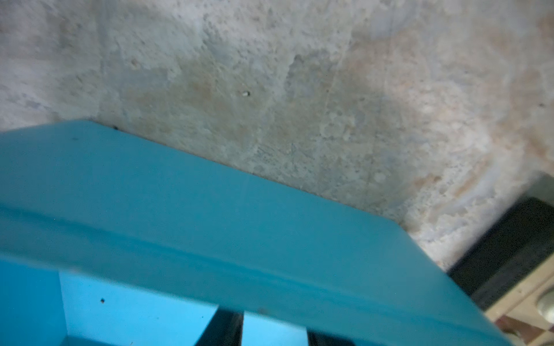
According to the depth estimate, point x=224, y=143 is 8.7 centimetres from the camera.
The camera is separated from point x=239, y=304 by 3.7 centimetres.
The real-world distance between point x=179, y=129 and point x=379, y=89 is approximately 8.5 centimetres.
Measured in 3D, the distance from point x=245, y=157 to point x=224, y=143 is 1.1 centimetres.
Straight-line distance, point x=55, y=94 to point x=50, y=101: 0.4 centimetres.
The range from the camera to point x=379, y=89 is 7.8 centimetres.
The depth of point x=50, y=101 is 8.2 centimetres.
